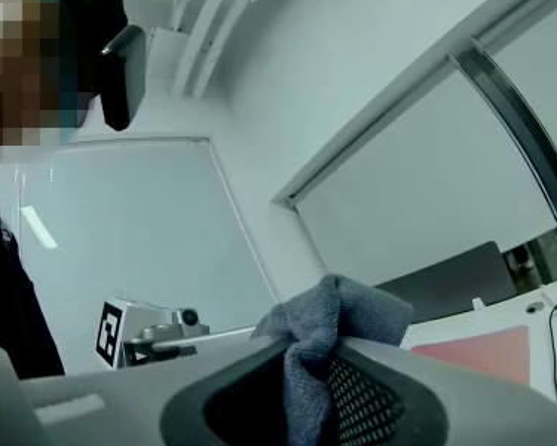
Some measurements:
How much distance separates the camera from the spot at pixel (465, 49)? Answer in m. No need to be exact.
Looks like 0.62 metres.
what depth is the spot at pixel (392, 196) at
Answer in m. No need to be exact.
Close to 0.96 metres.
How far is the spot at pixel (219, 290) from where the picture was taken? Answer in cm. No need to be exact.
108 centimetres.
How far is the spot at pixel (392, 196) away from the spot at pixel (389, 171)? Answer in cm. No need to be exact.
Just about 12 centimetres.
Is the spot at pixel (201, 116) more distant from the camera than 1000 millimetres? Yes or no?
Yes.
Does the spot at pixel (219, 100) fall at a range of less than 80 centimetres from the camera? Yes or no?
No.
